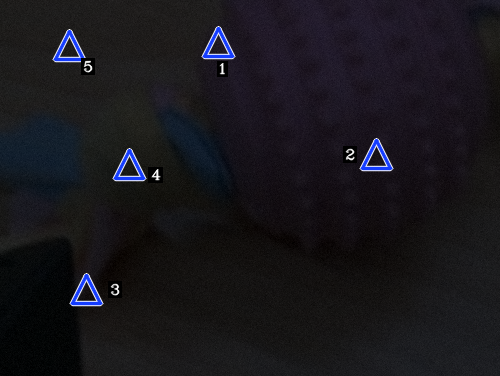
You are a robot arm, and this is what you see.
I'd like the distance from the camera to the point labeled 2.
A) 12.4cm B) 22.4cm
A) 12.4cm
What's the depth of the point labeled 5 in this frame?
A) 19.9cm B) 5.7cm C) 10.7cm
A) 19.9cm
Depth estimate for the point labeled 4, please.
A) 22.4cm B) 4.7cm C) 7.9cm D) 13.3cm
D) 13.3cm
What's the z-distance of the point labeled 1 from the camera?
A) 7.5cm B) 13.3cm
B) 13.3cm
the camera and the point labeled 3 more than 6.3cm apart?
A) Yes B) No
A) Yes
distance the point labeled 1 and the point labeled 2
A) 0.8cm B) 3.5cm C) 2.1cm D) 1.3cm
B) 3.5cm
